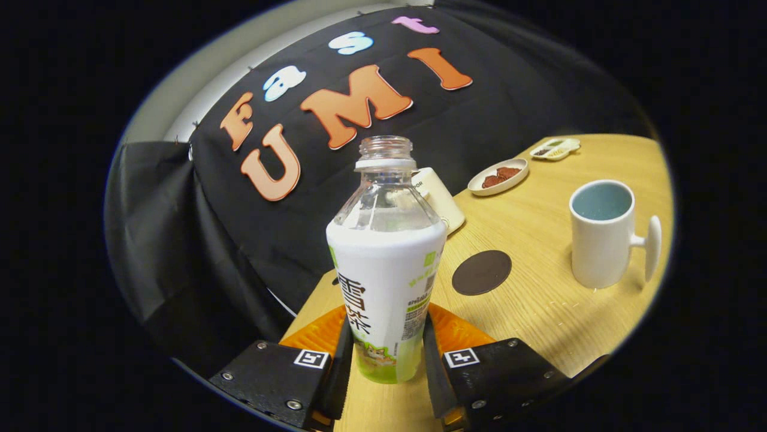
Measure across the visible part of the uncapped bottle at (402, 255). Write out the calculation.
Physical span ≈ 5.2 cm
Edge pixels: (337, 272), (444, 245)
Apparent span = √((444 - 337)² + (272 - 245)²) = 110 px
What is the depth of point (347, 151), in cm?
63.3
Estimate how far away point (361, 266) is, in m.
0.080
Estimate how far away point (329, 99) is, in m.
0.568
